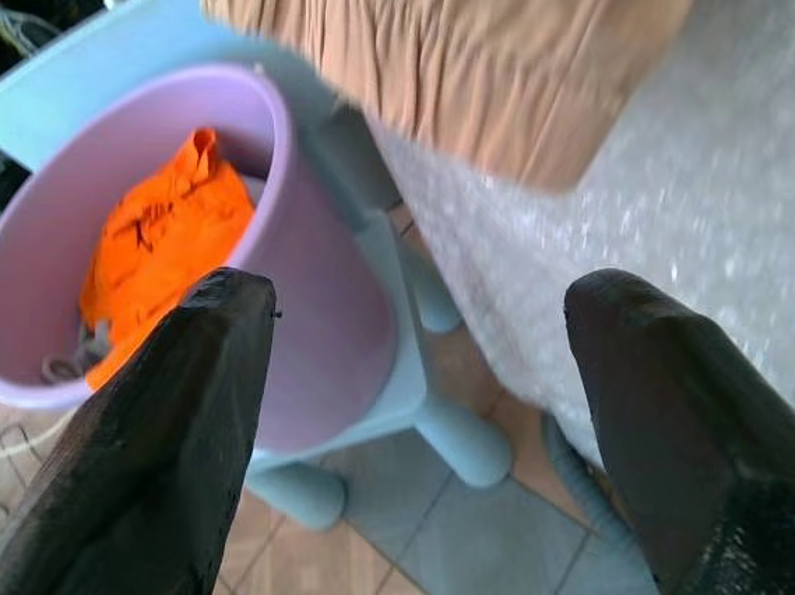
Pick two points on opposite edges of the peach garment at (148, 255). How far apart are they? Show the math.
Real size ≈ 20.4 cm
Edges: (84, 321), (234, 169)
Apparent size = √((234 − 84)² + (321 − 169)²) = 214 px
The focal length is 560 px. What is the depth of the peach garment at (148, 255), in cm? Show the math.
Depth = focal length × real size ÷ apparent size = 560 × 20.4 ÷ 214 = 53.4 cm
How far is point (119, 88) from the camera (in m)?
0.557
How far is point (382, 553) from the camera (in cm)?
81.2
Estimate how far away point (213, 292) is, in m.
0.086
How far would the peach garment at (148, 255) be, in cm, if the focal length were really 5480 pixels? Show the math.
Depth = focal length × real size ÷ apparent size = 5480 × 20.4 ÷ 214 = 522.4 cm
